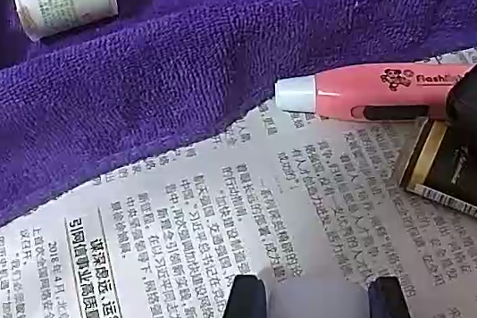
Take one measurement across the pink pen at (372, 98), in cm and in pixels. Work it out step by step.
Actual span ≈ 1.7 cm
Edge pixels: (372, 63), (372, 121)
Span in the image = 121 − 63 = 58 px
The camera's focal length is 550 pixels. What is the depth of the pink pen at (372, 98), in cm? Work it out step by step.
Distance = focal length × actual span ÷ span in the image = 550 × 1.7 ÷ 58 = 16.1 cm
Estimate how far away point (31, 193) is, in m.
0.137
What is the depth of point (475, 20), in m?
0.165
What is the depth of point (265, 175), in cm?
14.9
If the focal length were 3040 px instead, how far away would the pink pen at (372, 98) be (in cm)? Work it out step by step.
Distance = focal length × actual span ÷ span in the image = 3040 × 1.7 ÷ 58 = 89.1 cm
